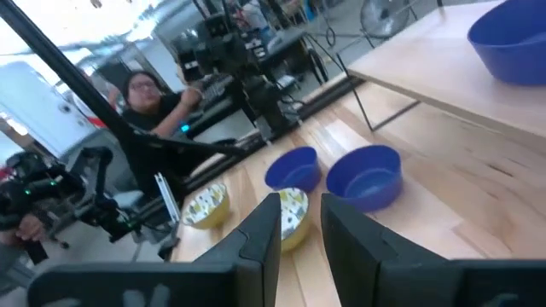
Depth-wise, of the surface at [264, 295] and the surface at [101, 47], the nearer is the surface at [264, 295].
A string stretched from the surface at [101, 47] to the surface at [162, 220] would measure 4.15 m.
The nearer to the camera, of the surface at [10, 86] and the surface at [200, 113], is the surface at [200, 113].
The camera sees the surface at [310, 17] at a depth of 4.71 m.
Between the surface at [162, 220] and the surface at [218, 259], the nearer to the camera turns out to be the surface at [218, 259].
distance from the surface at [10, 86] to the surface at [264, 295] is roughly 4.62 m
